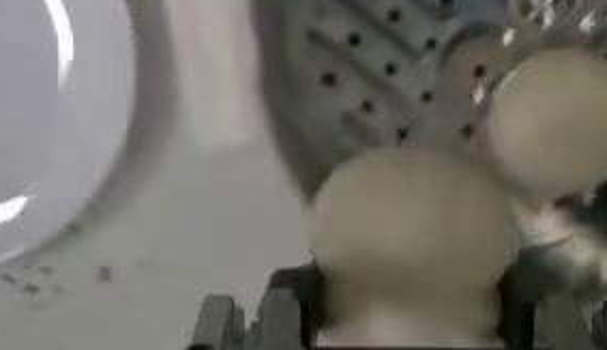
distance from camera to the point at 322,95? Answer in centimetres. The depth is 36.1cm.
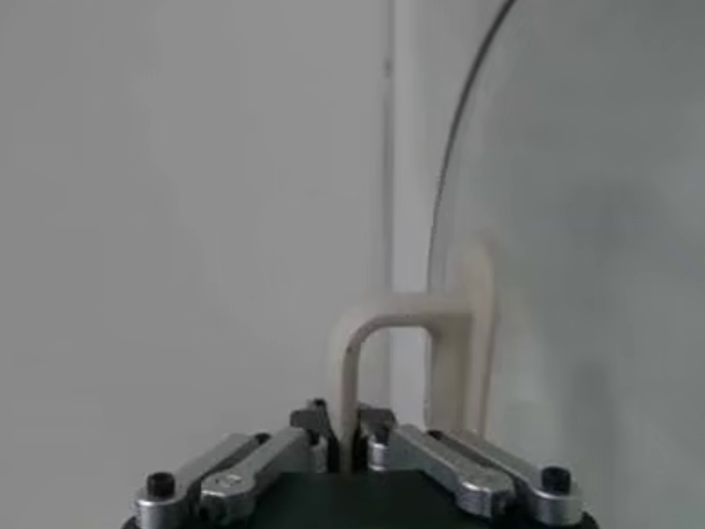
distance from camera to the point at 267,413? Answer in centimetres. The depth is 58.2cm.
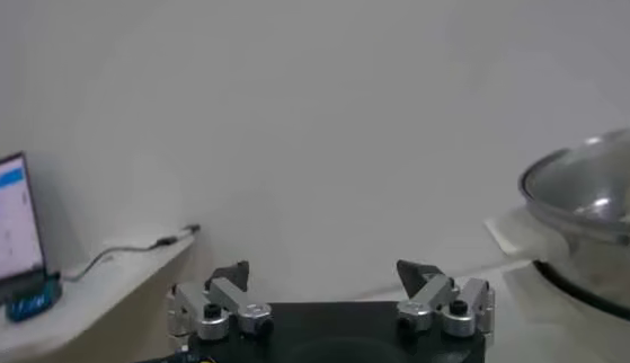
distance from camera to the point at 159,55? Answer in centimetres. The depth is 66.8cm.
